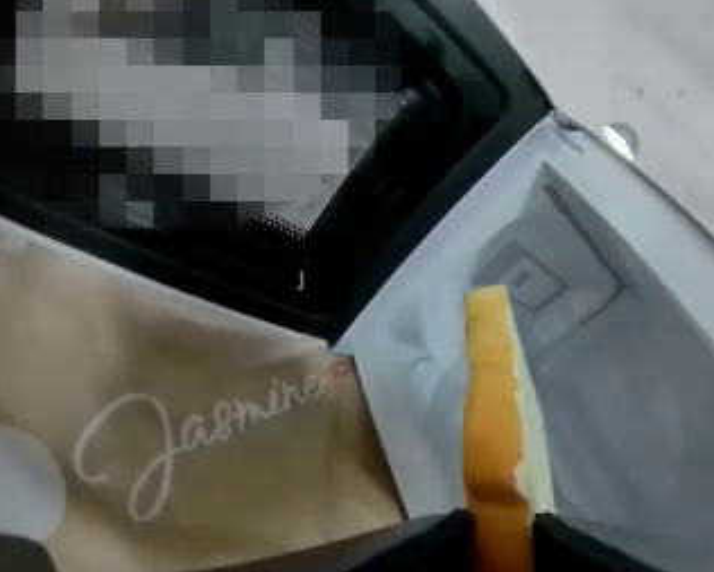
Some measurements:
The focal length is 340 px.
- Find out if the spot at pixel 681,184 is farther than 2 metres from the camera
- Yes.
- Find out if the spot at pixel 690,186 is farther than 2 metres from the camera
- Yes.
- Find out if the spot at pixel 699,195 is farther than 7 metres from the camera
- No.
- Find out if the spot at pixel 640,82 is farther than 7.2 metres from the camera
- No.
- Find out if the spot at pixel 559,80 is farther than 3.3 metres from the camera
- Yes.
